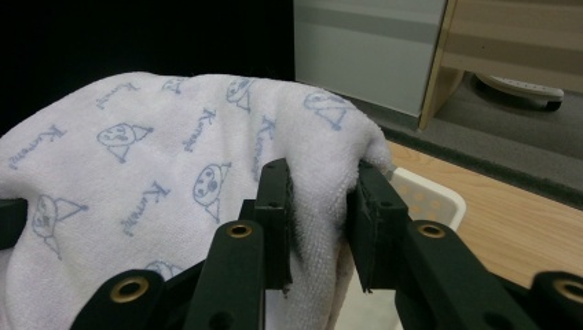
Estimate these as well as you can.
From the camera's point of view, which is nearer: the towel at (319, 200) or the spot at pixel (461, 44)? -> the towel at (319, 200)
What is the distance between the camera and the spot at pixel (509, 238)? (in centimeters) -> 30.4 centimeters
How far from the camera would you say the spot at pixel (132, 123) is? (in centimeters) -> 15.2 centimeters
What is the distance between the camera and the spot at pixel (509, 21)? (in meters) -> 1.001 meters
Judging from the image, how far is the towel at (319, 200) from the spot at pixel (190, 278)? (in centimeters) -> 4.1 centimeters
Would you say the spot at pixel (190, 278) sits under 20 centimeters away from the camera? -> yes
